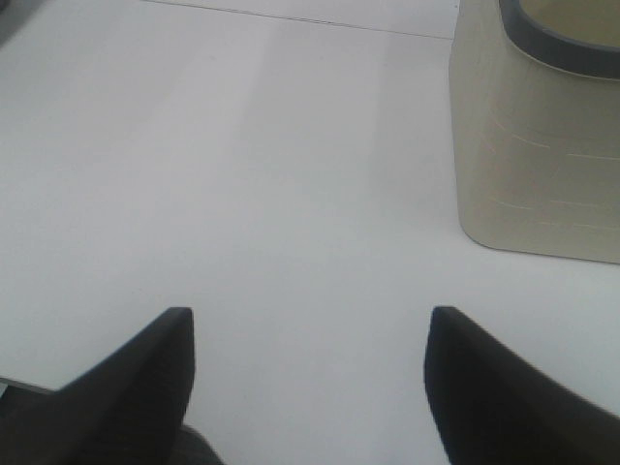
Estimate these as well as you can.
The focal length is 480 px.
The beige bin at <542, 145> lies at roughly 33.2 centimetres from the camera.
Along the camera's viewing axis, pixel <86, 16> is 67.5 centimetres out.
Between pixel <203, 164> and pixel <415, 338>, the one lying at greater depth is pixel <203, 164>.
